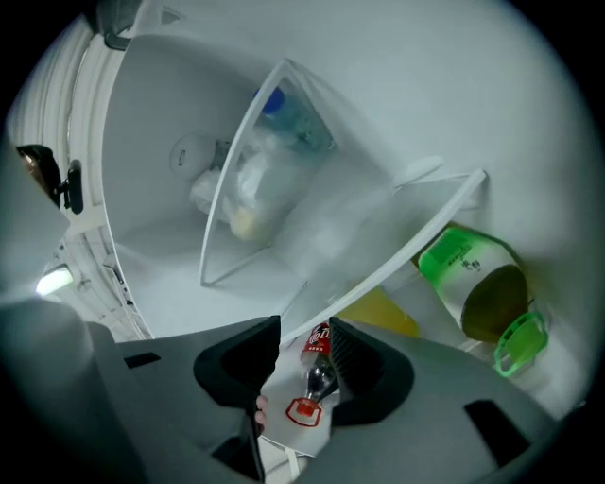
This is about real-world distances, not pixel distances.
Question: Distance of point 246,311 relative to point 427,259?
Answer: 36.0 centimeters

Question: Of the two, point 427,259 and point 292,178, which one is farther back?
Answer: point 292,178

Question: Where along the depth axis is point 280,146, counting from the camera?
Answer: 20.3 centimeters

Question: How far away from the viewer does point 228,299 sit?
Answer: 29.9 centimeters

